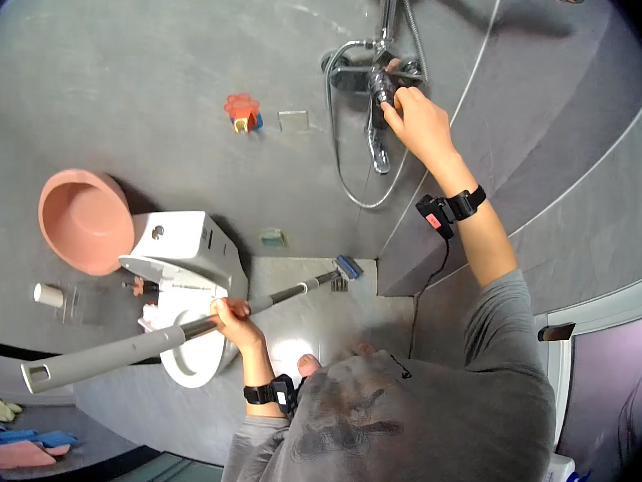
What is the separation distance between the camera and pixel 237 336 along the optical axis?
1.150ft

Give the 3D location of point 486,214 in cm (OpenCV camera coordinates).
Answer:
(22.2, -3.5, 28.2)

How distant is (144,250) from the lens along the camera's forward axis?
0.71 m

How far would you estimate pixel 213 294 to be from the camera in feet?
3.21

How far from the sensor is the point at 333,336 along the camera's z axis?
121.3cm

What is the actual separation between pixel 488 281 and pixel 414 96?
0.895 ft

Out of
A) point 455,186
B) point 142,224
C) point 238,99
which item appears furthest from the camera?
point 142,224

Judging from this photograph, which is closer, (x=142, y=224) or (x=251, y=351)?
(x=251, y=351)

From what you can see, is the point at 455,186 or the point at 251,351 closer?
the point at 455,186

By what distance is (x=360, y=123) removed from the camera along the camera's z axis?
525mm

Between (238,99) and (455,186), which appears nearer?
(455,186)

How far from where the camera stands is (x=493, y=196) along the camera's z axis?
15.16 inches

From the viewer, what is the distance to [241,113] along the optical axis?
1.604 feet

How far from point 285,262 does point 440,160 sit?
3.884 ft

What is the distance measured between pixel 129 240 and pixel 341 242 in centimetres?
91.9

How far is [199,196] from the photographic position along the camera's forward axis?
0.82m

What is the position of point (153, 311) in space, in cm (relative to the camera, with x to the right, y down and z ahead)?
(-76.6, 32.4, 93.7)

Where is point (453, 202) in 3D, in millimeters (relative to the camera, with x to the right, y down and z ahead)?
(180, -51, 305)

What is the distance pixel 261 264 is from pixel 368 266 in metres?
0.61

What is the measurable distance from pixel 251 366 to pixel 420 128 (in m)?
0.43

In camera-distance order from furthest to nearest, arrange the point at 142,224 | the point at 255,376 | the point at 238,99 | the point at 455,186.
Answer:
1. the point at 142,224
2. the point at 238,99
3. the point at 255,376
4. the point at 455,186

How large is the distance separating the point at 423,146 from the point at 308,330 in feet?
3.67

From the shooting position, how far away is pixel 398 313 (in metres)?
1.23
